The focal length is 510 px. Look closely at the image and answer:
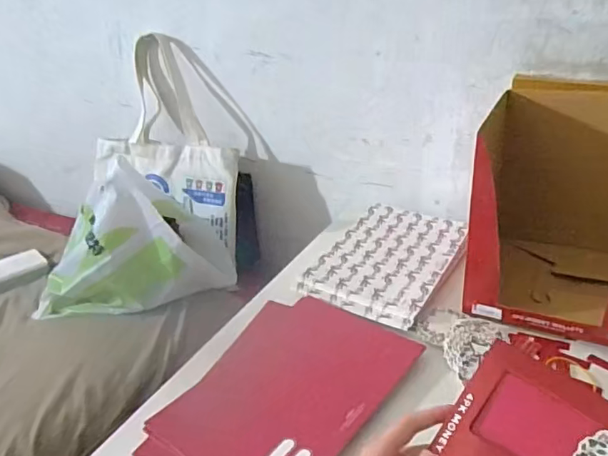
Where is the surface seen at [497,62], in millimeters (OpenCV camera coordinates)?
(294, -251, 762)

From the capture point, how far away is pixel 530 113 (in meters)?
0.729

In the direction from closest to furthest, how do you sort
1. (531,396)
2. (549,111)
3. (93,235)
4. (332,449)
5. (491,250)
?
(531,396) < (332,449) < (491,250) < (549,111) < (93,235)

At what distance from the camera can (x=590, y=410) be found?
36.2cm

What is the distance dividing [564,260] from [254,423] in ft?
1.713

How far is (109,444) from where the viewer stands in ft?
1.638

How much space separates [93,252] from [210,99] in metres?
0.374

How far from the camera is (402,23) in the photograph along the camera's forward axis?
810mm

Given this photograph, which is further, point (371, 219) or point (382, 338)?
point (371, 219)

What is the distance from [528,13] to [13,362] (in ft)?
3.004

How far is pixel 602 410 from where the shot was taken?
1.180ft

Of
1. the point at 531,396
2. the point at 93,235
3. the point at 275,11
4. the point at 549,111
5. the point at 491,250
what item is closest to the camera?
the point at 531,396

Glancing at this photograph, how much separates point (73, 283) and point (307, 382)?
51.7 centimetres

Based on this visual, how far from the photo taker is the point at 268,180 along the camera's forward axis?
107.9 cm

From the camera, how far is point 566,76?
72.1cm

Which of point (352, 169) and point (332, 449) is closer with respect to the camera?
point (332, 449)

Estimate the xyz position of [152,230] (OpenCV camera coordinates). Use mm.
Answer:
(-238, 5, 819)

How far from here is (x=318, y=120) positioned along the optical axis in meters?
0.945

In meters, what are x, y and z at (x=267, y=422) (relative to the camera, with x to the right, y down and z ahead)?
(-0.036, 0.191, 0.503)

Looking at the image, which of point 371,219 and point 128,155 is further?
point 128,155

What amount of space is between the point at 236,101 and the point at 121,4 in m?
0.309

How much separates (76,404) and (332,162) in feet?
1.862

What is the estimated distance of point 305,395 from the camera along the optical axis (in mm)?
526
